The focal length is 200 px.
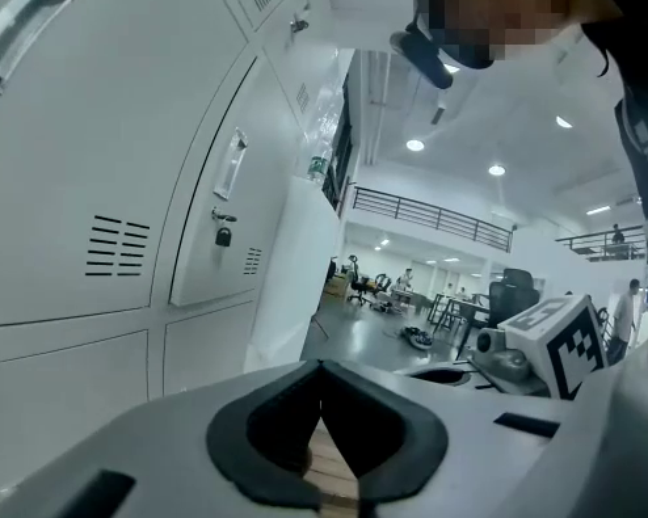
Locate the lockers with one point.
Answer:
(57,194)

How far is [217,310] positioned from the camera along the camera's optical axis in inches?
13.48

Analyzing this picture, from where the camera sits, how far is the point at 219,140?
243mm

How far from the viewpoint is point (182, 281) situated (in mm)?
240

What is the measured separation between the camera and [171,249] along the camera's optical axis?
0.217 metres

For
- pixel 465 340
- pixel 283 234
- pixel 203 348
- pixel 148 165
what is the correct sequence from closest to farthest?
pixel 148 165, pixel 203 348, pixel 283 234, pixel 465 340

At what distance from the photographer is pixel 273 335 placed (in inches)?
20.79

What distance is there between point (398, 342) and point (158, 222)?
274.9 cm

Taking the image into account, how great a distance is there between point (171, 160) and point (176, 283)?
0.528ft

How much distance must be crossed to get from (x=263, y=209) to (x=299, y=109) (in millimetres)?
291

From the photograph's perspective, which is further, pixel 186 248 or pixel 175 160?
pixel 186 248

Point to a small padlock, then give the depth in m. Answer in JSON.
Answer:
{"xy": [222, 236], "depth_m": 0.253}

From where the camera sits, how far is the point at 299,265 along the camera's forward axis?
1.963ft

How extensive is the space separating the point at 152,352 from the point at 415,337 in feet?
9.170

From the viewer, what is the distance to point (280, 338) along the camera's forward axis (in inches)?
23.09

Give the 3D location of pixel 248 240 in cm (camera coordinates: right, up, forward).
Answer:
(-15.6, 3.9, 39.3)

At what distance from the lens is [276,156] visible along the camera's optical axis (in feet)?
1.354

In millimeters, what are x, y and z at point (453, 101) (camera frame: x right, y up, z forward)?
(2876, 3510, 3280)

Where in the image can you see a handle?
(20, 29)

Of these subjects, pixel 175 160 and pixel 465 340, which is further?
pixel 465 340
